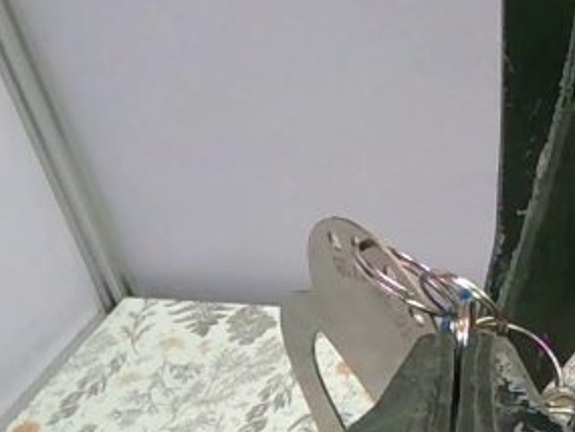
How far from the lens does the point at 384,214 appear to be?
0.865 meters

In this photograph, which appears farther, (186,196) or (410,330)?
(186,196)

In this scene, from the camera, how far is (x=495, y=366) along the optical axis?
0.119 meters

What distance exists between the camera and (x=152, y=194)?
3.194ft

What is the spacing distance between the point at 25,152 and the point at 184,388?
0.296 metres

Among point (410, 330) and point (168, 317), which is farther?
point (168, 317)

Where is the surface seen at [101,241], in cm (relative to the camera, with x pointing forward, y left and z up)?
(102.8, 19.6, -2.9)

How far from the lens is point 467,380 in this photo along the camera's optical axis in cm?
11.5

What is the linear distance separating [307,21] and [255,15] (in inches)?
1.96

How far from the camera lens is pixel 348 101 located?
812mm

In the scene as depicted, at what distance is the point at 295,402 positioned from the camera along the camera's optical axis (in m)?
0.817

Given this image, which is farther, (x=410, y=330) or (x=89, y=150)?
(x=89, y=150)

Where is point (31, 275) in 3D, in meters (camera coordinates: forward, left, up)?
(0.975, 0.256, -0.063)

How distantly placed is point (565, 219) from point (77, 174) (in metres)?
0.855

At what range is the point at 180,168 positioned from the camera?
0.939 metres

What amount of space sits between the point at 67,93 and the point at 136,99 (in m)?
0.077

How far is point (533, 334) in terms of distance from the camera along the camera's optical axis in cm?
17.1
